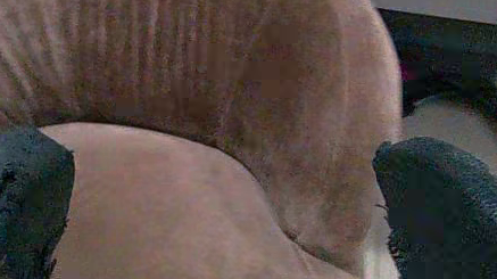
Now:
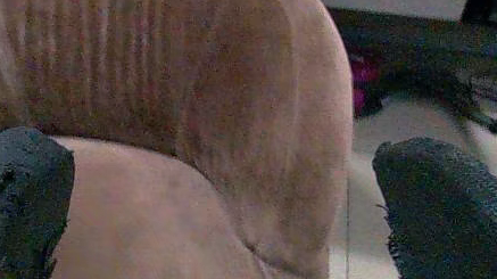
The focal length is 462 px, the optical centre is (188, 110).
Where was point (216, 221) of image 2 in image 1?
[257, 209]
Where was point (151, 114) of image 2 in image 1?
[195, 105]
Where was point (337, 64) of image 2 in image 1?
[386, 62]
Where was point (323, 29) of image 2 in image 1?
[372, 27]
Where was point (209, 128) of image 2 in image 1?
[253, 120]
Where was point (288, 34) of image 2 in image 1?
[337, 32]
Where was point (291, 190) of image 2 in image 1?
[336, 182]
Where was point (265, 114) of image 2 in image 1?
[312, 108]
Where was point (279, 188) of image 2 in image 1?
[324, 179]
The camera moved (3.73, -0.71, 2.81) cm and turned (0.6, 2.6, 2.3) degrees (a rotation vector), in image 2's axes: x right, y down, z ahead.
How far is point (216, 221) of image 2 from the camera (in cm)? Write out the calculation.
Same point in image 1: (257, 209)
Lens distortion: small
Corrected for the turn = (257, 209) rotated by (-0.6, -2.6, -2.3) degrees = (240, 211)
Disparity in x = 240 - 216 = 24 px
Pixels from centre = 240 - 188 = 52 px
Depth = (focal length * move right - pixels from centre * move ahead) / disparity = (462 * 3.73 - 52 * 2.81) / 24 = (1723.26 - 146.12) / 24 = 1577.14 / 24 = 65.7 cm
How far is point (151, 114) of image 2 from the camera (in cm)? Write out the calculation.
Same point in image 1: (195, 105)
Lens distortion: small
Corrected for the turn = (195, 105) rotated by (-0.6, -2.6, -2.3) degrees = (174, 110)
Disparity in x = 174 - 151 = 23 px
Pixels from centre = 174 - 188 = -14 px
Depth = (focal length * move right - pixels from centre * move ahead) / disparity = (462 * 3.73 - (-14) * 2.81) / 23 = (1723.26 - (-39.34)) / 23 = 1762.6 / 23 = 76.6 cm
